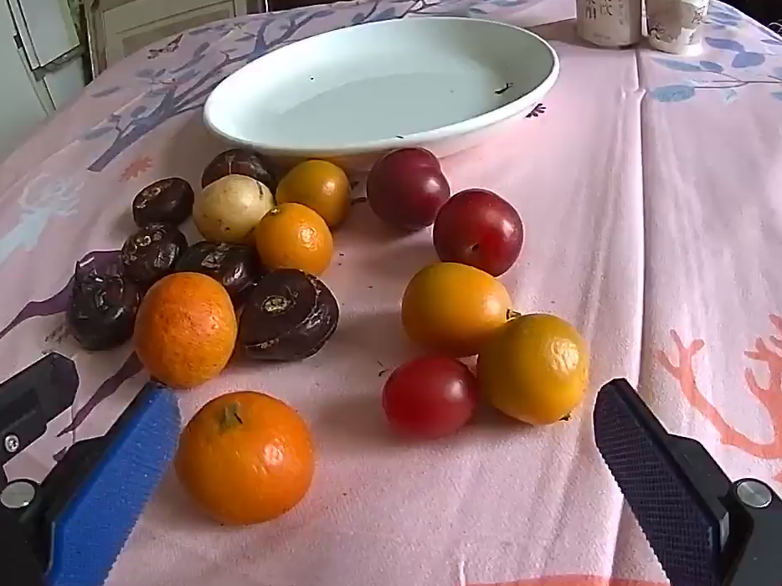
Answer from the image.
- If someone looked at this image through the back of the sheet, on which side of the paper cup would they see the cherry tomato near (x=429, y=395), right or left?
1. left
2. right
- 2
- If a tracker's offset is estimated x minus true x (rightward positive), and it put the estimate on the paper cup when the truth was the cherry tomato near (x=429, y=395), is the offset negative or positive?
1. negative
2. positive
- 2
